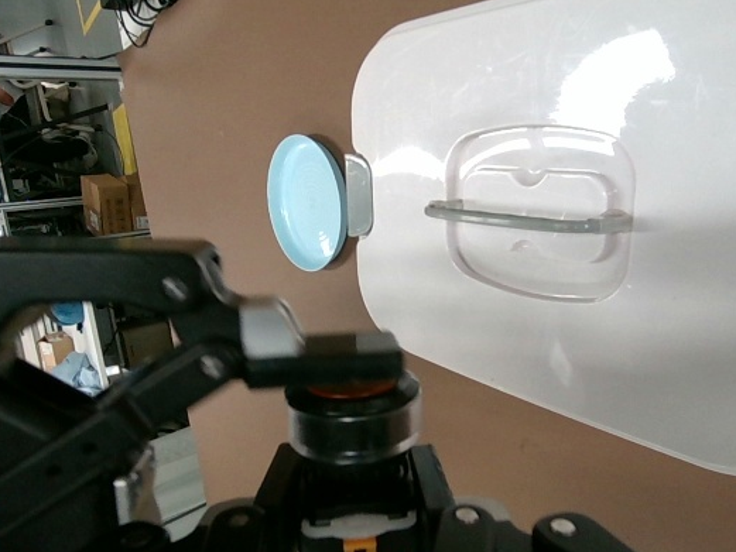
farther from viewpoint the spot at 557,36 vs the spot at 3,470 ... spot at 557,36
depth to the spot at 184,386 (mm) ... 145
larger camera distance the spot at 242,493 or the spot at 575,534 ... spot at 242,493
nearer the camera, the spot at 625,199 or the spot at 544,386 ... spot at 625,199
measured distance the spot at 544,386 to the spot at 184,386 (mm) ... 238
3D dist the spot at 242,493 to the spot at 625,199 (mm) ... 1155
